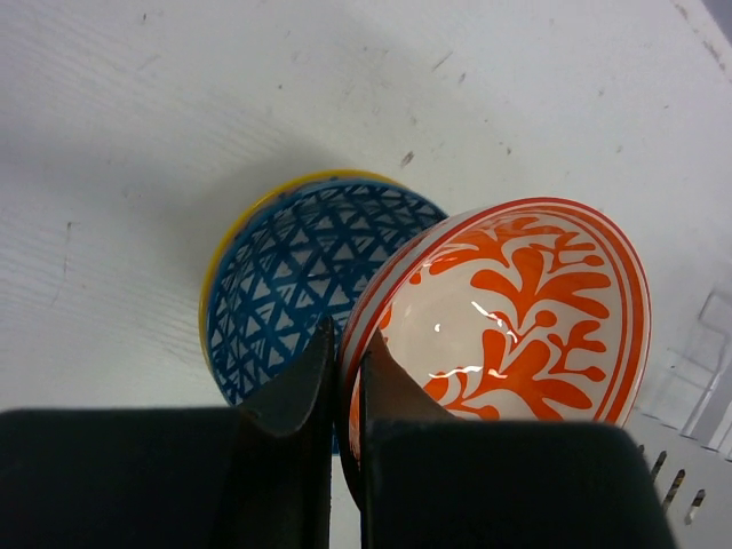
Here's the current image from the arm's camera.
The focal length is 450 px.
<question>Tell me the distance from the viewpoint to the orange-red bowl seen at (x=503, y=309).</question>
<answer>The orange-red bowl seen at (x=503, y=309) appears at a camera distance of 6.8 inches.</answer>
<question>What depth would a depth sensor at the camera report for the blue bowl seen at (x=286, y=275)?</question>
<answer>The z-distance from the camera to the blue bowl seen at (x=286, y=275) is 8.3 inches.</answer>
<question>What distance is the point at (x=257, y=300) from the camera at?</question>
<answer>As far as I can tell, the point at (x=257, y=300) is 8.0 inches from the camera.</answer>
